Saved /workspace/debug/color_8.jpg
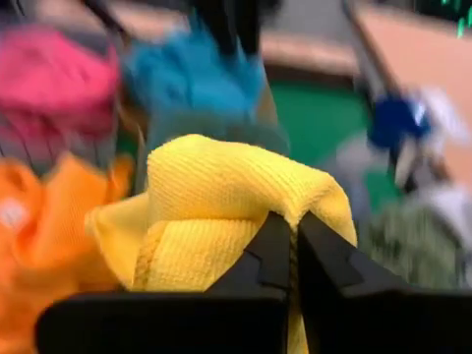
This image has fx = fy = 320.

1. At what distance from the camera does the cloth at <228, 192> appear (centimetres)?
10.6
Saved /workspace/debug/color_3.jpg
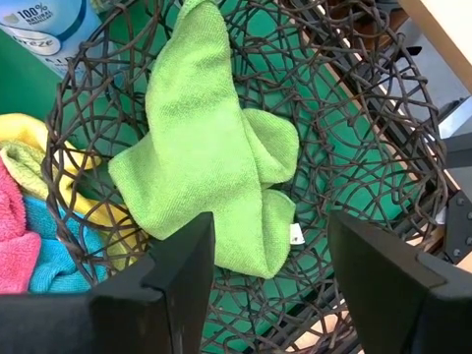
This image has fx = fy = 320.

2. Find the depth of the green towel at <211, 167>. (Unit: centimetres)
25.8
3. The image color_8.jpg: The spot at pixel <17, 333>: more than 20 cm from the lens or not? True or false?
true
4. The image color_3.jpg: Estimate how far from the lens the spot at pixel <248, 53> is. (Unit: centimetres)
33.4
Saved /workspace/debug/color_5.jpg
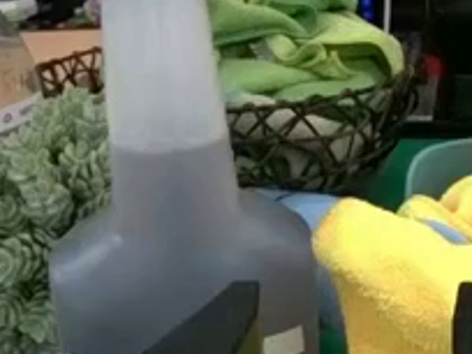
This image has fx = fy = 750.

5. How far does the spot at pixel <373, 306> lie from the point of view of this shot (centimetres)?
18.9
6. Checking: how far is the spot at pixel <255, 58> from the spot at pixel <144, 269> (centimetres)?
33.2
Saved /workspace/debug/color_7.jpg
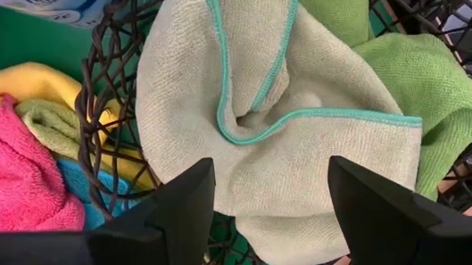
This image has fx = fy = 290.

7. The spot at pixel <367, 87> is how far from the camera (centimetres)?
20.4
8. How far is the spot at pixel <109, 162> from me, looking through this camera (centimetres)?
25.4
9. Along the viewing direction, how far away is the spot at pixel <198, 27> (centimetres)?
15.4
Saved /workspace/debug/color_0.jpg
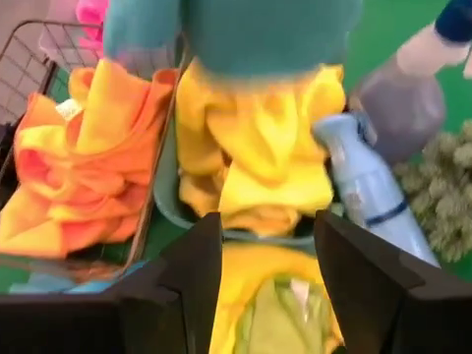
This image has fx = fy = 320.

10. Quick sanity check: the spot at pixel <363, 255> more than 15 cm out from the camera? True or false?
false
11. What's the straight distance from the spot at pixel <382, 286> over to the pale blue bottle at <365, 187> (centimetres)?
28.3
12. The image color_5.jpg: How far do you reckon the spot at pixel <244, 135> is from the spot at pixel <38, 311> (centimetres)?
21.7
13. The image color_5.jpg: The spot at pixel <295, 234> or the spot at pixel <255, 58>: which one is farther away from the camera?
spot at pixel <255, 58>
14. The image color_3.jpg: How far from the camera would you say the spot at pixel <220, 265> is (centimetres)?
28.4
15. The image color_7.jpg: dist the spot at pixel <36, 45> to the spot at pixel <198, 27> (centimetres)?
19.0
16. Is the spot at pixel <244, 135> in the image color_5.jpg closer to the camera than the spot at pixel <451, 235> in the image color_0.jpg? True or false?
false
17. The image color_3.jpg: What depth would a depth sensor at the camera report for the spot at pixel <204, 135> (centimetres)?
26.2
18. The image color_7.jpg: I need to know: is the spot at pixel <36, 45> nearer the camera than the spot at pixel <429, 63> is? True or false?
false
